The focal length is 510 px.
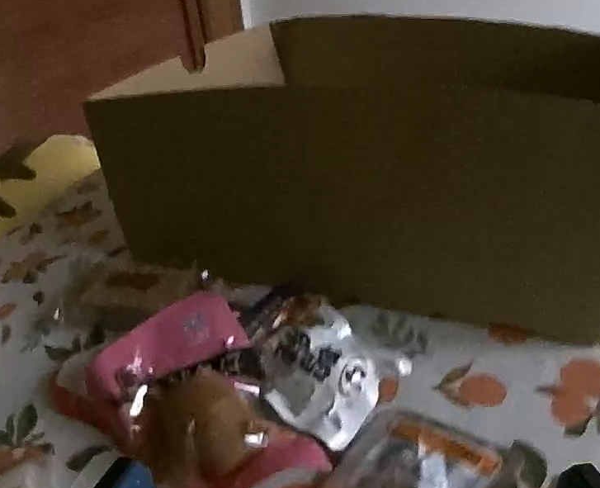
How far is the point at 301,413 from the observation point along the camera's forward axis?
8.32 inches

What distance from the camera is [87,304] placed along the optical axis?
0.29m

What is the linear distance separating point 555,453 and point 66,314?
0.30 meters

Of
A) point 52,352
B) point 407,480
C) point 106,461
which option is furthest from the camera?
point 52,352

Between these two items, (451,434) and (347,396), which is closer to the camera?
(451,434)

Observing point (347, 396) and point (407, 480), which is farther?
point (347, 396)

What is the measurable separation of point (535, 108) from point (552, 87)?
0.23 m

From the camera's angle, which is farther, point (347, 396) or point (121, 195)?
point (121, 195)

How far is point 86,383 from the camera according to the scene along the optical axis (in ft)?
0.71

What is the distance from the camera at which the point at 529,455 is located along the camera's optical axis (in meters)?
0.18

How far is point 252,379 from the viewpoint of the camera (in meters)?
0.22

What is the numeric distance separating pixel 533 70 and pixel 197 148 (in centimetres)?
27.7

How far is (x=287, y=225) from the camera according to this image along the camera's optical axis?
0.27 m

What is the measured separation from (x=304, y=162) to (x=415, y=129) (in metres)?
0.06

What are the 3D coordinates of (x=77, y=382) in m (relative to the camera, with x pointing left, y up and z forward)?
(0.114, -0.066, 0.234)

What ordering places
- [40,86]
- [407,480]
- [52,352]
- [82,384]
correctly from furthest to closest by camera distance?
[40,86] → [52,352] → [82,384] → [407,480]

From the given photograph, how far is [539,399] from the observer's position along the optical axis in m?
0.20

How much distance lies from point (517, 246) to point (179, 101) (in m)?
0.18

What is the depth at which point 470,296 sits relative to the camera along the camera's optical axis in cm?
24.2

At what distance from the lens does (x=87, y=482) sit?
7.83 inches

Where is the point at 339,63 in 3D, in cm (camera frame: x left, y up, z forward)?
(-3.3, 16.7, 44.8)

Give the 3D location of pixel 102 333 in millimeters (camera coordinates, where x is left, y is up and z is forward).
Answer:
(122, -51, 292)

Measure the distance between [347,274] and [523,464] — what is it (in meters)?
0.13
